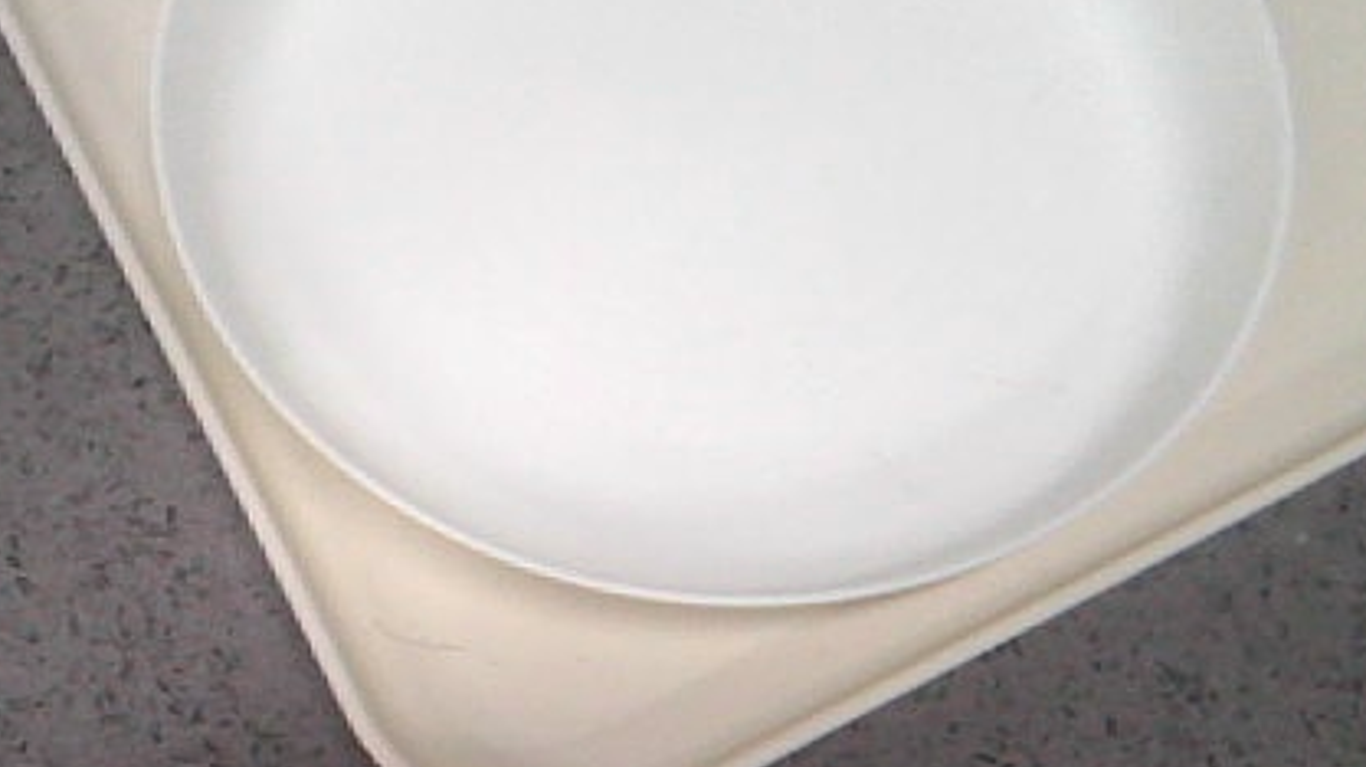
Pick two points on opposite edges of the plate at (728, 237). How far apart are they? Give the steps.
True span ~ 17.6 cm
Opposite edges: (175, 239), (1282, 239)
Span in the image = 1282 - 175 = 1107 px
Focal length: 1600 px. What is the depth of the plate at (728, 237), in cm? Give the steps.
Distance from the camera = focal length * true span / span in the image = 1600 * 17.6 / 1107 = 25.4 cm
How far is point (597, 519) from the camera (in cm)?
25.4
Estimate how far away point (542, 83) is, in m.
0.286
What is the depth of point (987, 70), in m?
0.286
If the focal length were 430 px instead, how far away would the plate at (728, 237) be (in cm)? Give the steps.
Distance from the camera = focal length * true span / span in the image = 430 * 17.6 / 1107 = 6.8 cm
